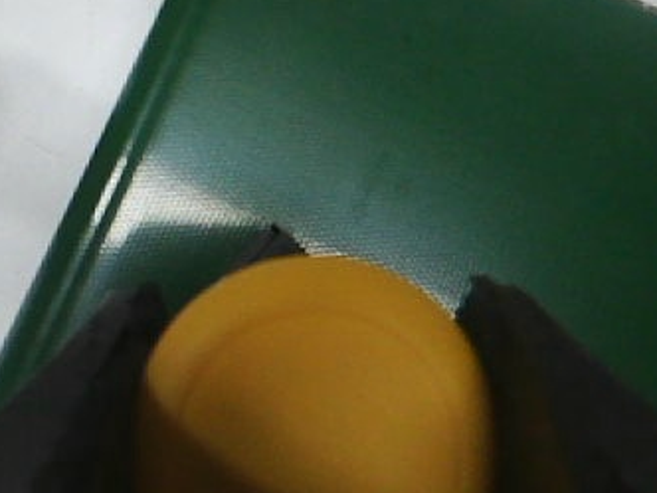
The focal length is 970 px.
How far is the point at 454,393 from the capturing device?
0.107 metres

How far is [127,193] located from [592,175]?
0.090m

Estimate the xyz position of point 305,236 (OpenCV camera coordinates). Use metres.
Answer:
(-0.004, -0.002, 0.185)

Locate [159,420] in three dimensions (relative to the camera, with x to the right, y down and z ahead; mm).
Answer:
(-18, 18, 106)

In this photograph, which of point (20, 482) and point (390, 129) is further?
point (390, 129)

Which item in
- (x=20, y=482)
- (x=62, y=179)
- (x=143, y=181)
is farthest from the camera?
(x=62, y=179)

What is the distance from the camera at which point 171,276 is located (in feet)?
0.596

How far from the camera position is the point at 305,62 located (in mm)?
185

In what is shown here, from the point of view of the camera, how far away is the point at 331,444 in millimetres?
104

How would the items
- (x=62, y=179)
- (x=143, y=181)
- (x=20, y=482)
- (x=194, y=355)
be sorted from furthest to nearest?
(x=62, y=179) → (x=143, y=181) → (x=194, y=355) → (x=20, y=482)

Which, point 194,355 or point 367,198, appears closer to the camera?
point 194,355

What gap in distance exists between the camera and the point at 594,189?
19.1 cm

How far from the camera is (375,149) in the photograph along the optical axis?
0.186 m

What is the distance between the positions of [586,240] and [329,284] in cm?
9.5

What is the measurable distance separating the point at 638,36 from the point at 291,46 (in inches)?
2.73

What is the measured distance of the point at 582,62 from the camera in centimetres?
19.1

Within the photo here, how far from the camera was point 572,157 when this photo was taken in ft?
0.625

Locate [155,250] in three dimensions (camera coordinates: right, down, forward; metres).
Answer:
(-0.032, 0.001, 0.181)

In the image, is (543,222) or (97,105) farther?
(97,105)

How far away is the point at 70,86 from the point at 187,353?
0.159 m

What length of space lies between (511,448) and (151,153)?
0.326ft

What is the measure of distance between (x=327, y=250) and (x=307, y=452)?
3.32 inches

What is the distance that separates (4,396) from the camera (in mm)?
180
